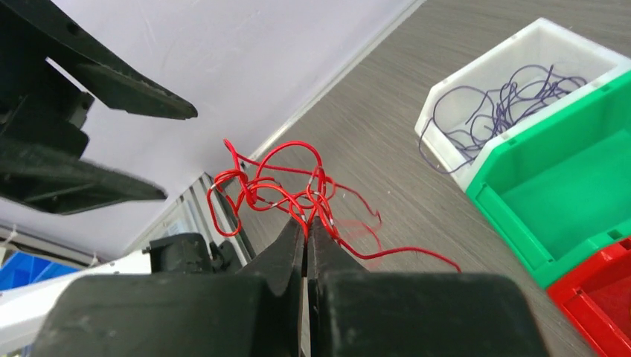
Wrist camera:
<question>How far away does point (47, 175) sit from the point where this was shot? Answer in mm. Answer in JSON.</question>
<answer>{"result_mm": 166}</answer>
<question>So how far away from us is point (45, 340) in this picture? Answer in mm. Answer in JSON.</question>
<answer>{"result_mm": 30}</answer>
<question>Quick one: depth of point (450, 210)? Answer in mm. Answer in JSON.</question>
<answer>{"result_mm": 390}</answer>
<question>does point (34, 97) sit closer to the lens than point (177, 261) does
Answer in JSON.</question>
<answer>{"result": true}</answer>
